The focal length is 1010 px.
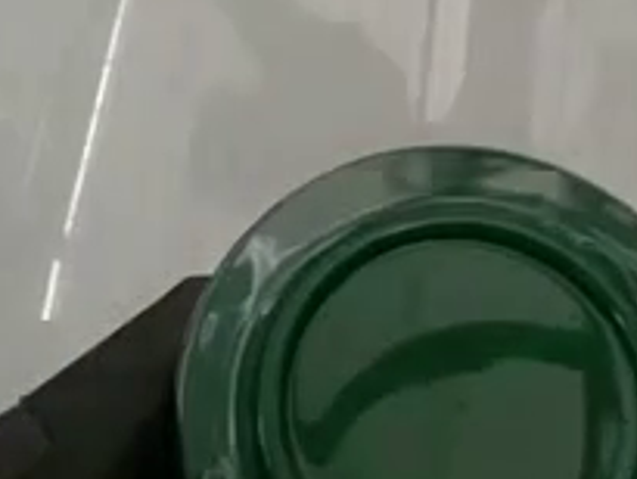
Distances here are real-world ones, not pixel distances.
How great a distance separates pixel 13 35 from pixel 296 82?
0.075 metres

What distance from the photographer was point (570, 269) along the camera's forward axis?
0.079m

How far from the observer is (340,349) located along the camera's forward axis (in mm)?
77

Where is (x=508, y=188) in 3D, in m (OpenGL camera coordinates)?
(0.015, 0.004, -0.082)

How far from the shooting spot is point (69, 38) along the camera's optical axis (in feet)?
0.854

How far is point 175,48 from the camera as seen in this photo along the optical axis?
0.857ft

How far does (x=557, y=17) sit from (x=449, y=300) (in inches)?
8.31

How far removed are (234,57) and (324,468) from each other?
0.199 meters

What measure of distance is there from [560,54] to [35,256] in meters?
0.145

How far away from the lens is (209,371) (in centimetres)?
7.8

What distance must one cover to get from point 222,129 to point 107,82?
32 mm

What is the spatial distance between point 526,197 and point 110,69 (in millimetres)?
195

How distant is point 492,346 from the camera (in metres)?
0.077

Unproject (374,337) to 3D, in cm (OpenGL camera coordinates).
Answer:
(0.4, -0.7, -7.7)

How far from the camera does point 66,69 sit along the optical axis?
0.845 feet

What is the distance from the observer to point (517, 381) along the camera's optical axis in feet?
0.251

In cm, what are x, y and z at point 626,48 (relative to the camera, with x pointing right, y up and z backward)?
(8.4, 5.2, -26.9)

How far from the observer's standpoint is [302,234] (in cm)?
8.0
